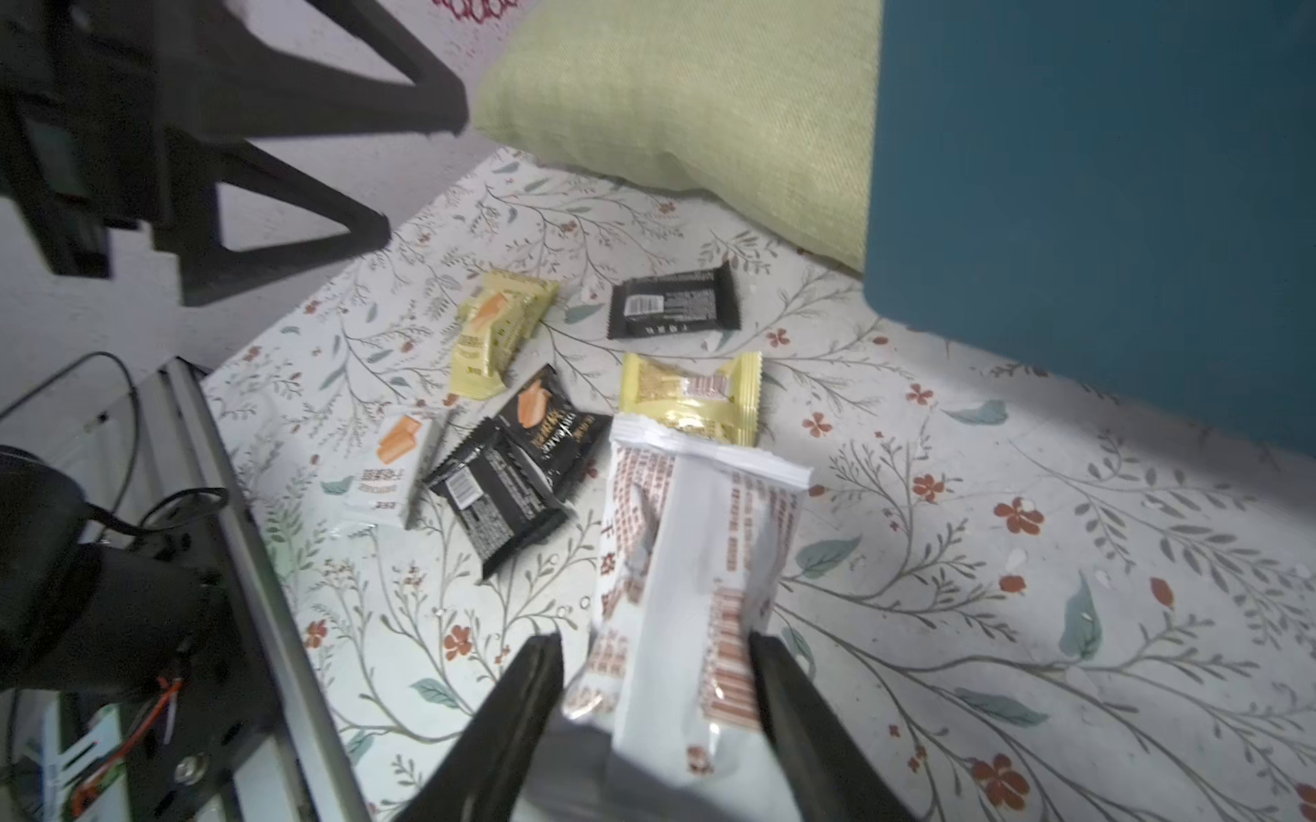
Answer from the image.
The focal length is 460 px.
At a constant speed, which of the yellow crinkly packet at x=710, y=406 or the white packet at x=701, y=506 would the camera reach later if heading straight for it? the yellow crinkly packet
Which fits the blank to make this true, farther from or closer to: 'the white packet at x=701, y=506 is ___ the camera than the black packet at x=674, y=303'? closer to
